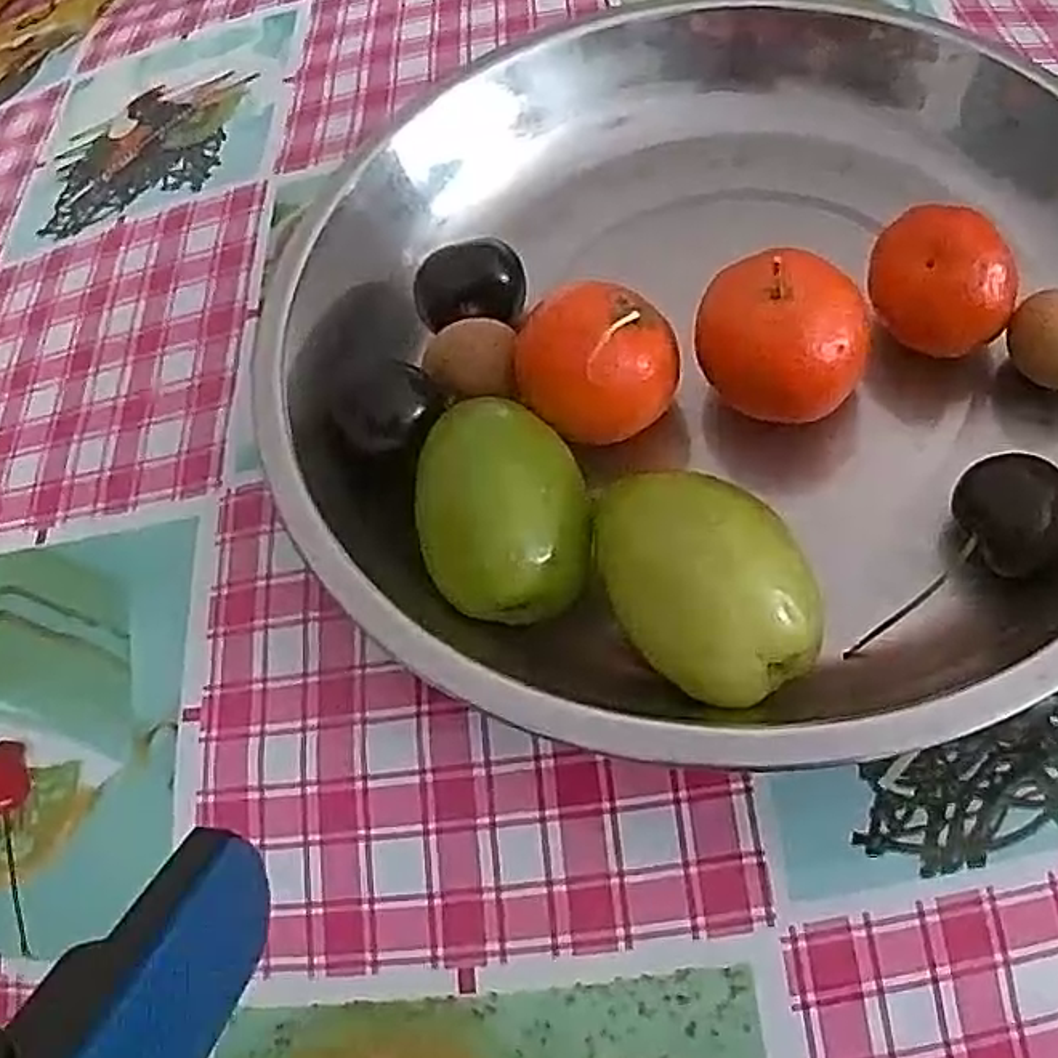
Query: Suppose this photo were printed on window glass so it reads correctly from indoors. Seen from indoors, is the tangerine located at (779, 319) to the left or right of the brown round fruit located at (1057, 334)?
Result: left
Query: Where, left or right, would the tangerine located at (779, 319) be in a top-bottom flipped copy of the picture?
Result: right
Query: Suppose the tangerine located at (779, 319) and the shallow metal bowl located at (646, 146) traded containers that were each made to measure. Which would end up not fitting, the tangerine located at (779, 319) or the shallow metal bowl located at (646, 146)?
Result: the shallow metal bowl
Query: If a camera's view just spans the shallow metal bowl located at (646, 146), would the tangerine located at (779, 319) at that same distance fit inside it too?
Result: yes
